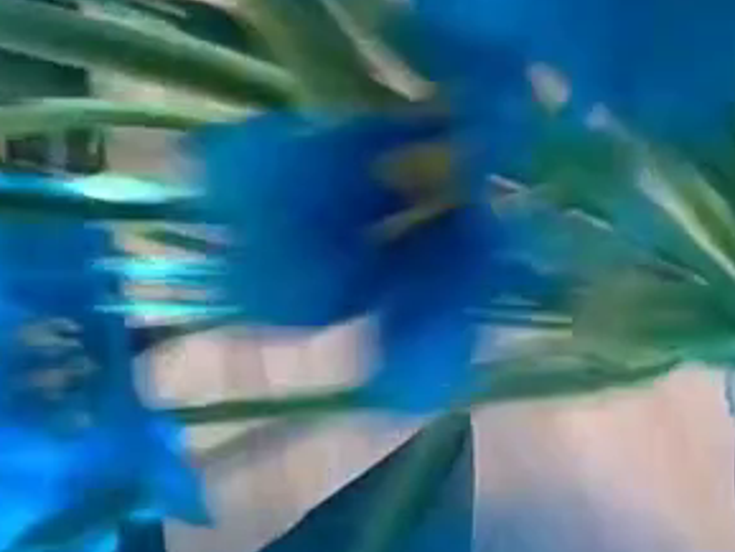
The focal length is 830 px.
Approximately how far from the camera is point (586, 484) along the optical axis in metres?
0.311

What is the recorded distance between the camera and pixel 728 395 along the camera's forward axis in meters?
0.284

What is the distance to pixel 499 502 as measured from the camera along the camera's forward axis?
335mm

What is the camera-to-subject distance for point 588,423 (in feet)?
1.044

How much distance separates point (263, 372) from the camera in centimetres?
44.4

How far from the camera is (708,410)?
288mm

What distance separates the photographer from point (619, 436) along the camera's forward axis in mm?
308

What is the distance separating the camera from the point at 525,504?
32.7 cm
